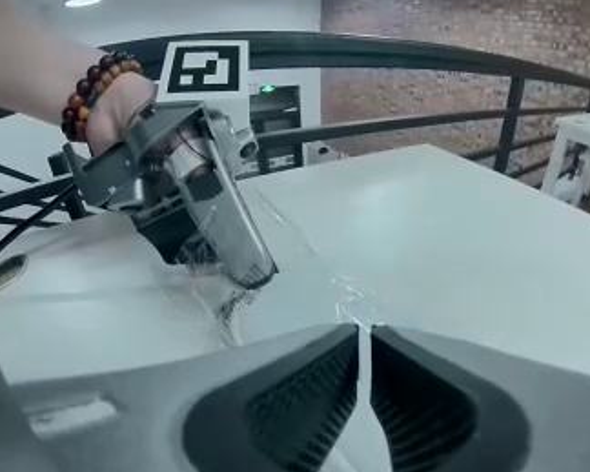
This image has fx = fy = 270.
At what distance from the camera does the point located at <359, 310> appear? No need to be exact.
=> Roughly 9 inches.
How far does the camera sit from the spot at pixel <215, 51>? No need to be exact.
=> Roughly 8 inches.
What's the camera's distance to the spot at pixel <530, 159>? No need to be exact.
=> Roughly 78 inches.
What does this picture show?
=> A hand wearing beaded bracelets holds a gripper device with a black-and-white square marker over a white table, where there is some clear, plastic-like material, while another gripper's jaws are in the foreground.
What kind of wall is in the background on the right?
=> A brick wall
